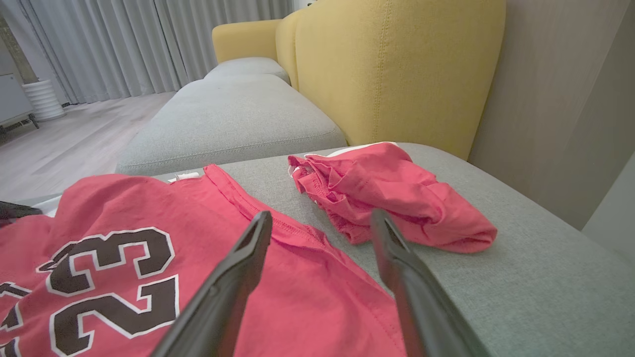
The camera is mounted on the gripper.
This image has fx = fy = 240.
Looking through the camera, point [65, 28] is about ninety-nine inches away.
From the lens, point [218, 189] is about twelve inches away.
Of point [413, 33] and point [430, 290], the one nearer the lens is point [430, 290].
Of point [172, 216] and point [71, 146], the one nearer the lens is point [172, 216].
Point [357, 287] sits seven inches from the camera.
distance from point [172, 216] to point [71, 146] is roughly eighty-five inches
